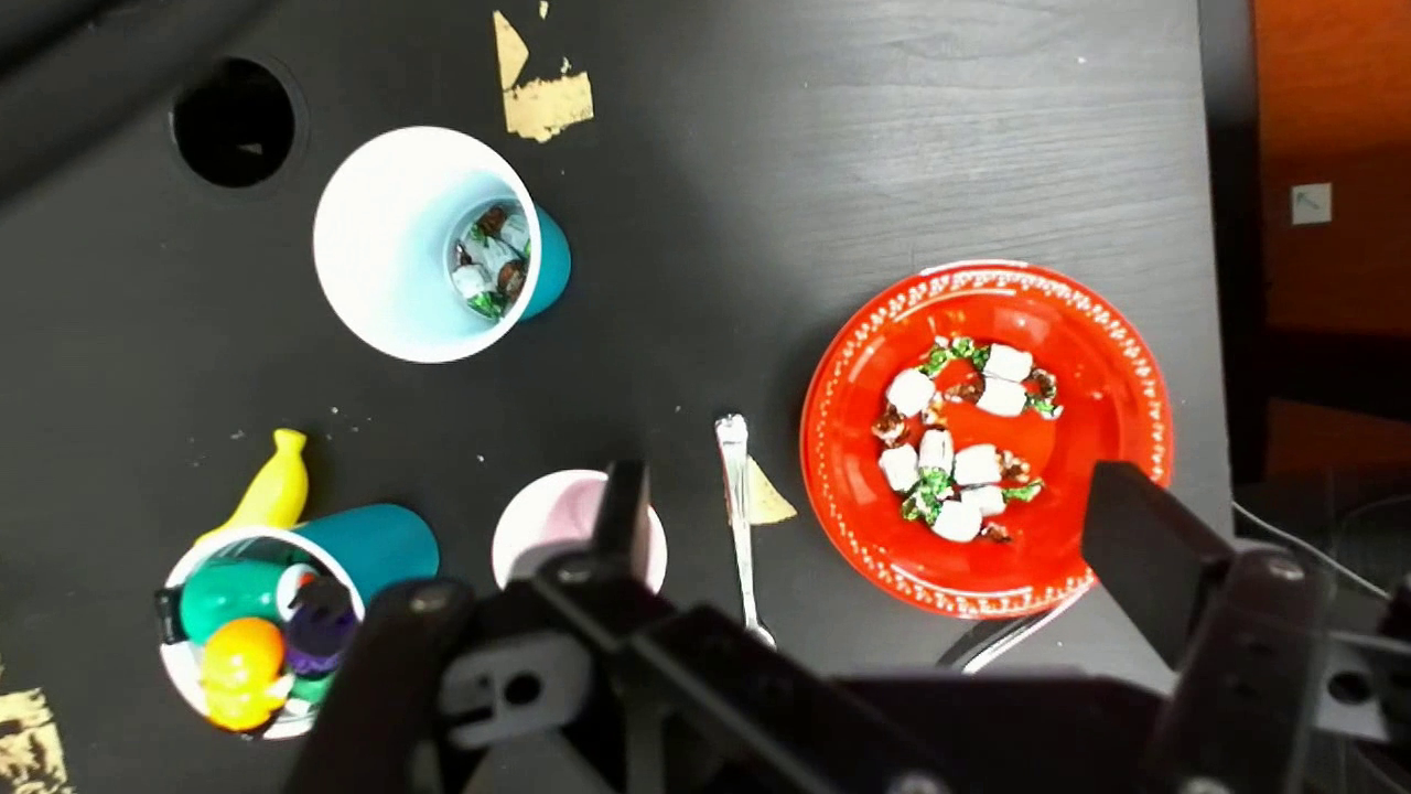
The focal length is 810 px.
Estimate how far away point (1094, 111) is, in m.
0.42
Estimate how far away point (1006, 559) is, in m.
0.42
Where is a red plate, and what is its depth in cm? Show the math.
Position in the image: (997, 301)
Edge pixels: (873, 580), (1091, 292)
Span in the image = √((1091 - 873)² + (580 - 292)²) = 361 px
Actual span ≈ 17.4 cm
Distance from the camera = focal length × actual span / span in the image = 810 × 17.4 / 361 = 39.0 cm
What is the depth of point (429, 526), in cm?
47.3
